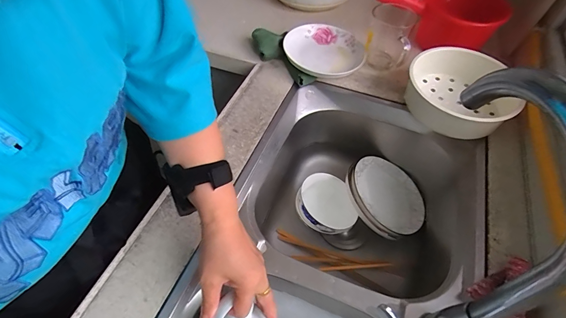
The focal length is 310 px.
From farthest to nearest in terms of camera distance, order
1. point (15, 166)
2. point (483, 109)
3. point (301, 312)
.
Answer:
point (483, 109)
point (301, 312)
point (15, 166)

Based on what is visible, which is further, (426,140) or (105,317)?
(426,140)

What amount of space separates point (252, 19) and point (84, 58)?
932mm

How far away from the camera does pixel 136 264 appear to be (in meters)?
0.419

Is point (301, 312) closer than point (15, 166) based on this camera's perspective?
No

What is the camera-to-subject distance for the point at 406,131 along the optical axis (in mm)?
625

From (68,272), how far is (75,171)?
225 mm

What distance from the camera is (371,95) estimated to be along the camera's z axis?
2.069ft

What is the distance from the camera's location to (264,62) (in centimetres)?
68.8

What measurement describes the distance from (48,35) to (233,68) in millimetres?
522

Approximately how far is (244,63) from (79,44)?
49.6 cm

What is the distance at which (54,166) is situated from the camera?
0.207 m

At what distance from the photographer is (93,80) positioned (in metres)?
0.230

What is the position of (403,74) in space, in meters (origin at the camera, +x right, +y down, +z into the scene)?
(0.243, -0.171, 0.633)

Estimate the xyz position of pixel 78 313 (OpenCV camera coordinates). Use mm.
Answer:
(-247, 187, 379)

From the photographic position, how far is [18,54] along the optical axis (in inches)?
7.06

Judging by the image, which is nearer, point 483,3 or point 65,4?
point 65,4

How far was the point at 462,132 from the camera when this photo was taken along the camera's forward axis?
533 mm

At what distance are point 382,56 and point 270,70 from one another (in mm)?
251

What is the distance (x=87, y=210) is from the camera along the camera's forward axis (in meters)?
0.268

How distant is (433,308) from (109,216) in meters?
0.434

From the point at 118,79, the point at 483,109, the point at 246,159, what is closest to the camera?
the point at 118,79

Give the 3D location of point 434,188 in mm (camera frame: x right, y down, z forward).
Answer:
(314, 60, 648)
